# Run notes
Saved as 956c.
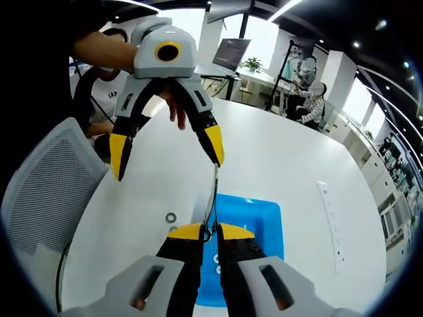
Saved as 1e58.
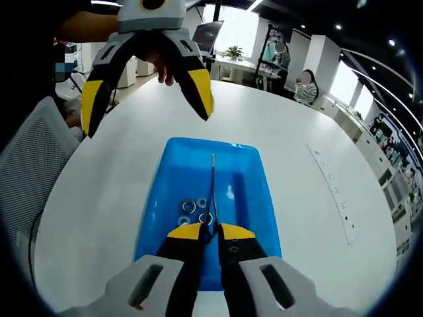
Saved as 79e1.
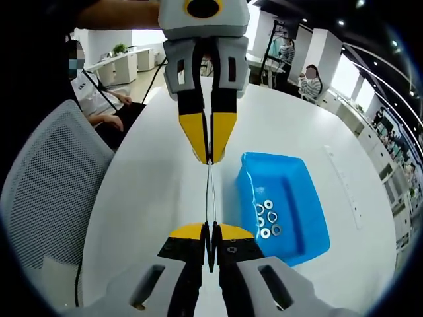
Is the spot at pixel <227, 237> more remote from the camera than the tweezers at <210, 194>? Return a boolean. false
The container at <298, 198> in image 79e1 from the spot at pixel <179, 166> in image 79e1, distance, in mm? 219
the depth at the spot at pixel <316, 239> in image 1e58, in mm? 148
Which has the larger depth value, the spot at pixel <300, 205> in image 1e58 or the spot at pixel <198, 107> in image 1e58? spot at pixel <300, 205> in image 1e58
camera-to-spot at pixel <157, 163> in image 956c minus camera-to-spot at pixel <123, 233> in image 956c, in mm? 123
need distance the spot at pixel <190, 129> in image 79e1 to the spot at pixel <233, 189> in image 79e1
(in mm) 141
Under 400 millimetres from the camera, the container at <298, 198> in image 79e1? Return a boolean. true
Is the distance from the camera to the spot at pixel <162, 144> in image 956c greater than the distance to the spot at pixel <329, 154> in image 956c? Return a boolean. false
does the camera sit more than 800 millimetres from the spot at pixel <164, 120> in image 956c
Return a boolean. false
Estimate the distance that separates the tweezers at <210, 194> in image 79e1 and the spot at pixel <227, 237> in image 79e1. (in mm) 129
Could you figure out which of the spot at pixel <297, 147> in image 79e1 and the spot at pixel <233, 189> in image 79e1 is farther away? spot at pixel <297, 147> in image 79e1
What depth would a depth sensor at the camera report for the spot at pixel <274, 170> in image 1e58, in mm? 241
